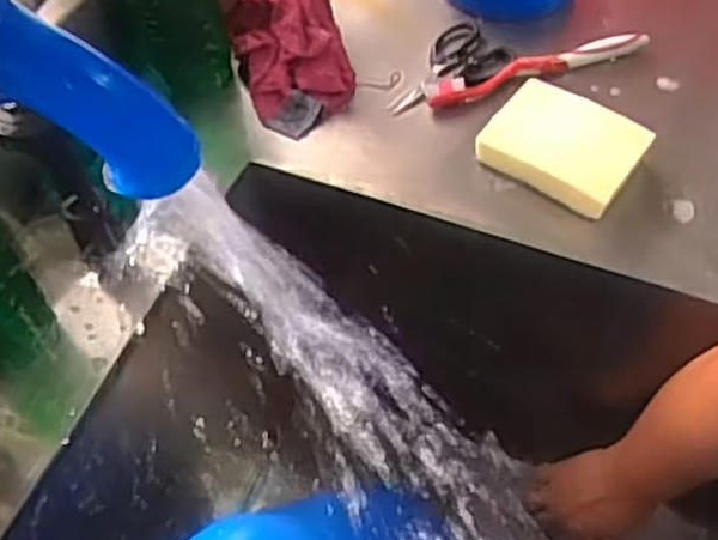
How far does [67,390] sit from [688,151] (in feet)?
1.504

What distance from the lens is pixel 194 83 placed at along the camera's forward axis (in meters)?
0.660

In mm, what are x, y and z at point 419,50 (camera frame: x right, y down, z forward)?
(49, -177, 682)

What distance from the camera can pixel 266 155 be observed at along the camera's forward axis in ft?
2.053

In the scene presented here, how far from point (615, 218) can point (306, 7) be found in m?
0.285

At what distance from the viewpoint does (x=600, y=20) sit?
667 millimetres

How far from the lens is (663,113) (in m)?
0.625

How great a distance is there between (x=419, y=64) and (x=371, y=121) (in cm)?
6.7

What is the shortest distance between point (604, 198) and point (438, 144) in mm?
138

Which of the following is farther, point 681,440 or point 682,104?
point 682,104

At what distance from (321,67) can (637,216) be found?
257 mm

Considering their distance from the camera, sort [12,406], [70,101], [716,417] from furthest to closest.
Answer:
[12,406], [716,417], [70,101]

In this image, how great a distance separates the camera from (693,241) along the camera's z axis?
55.8 centimetres

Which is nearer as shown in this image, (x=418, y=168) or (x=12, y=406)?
(x=12, y=406)

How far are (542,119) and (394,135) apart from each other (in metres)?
0.117

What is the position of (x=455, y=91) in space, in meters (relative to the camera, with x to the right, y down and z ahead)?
(0.073, -0.135, 0.637)

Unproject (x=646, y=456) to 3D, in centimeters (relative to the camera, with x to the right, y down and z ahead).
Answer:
(19.9, 12.9, 58.1)

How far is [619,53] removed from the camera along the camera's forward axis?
65.4cm

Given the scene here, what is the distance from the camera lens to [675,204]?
0.576 m

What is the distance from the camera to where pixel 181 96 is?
65.5cm

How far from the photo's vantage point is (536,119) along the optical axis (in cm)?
58.1

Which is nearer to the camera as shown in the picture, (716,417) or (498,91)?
(716,417)

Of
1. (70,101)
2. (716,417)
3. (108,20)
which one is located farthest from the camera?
(108,20)
